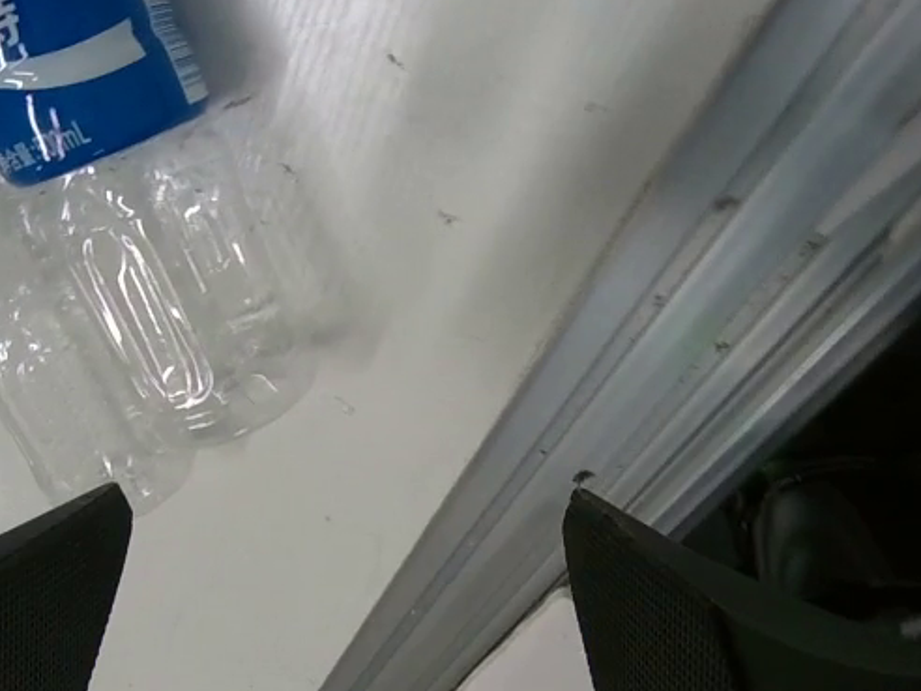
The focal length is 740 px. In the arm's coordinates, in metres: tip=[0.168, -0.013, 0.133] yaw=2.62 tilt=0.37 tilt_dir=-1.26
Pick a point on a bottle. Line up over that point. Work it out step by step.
Bottle: at (64, 53)
Spot straight below the gripper: (462, 249)
Error right in the image ≈ -0.095 m
Error up in the image ≈ 0.067 m
Image right, in the arm's axes = (cos(yaw), sin(yaw)) = (cos(2.62), sin(2.62)) = (-0.867, 0.498)
Image up, in the arm's axes = (-sin(yaw), cos(yaw)) = (-0.498, -0.867)
Move = error right × image right + error up × image up = -0.095 × (-0.867, 0.498) + 0.067 × (-0.498, -0.867) = (0.049, -0.105) m
Goal = tip + move = (0.168, -0.013) + (0.049, -0.105) = (0.217, -0.118) m
Distance to move = √(0.049² + (-0.105)²) = 0.116 m
Lined up before moving (within 0.02 m)? 0.116 ≥ 0.02, so no
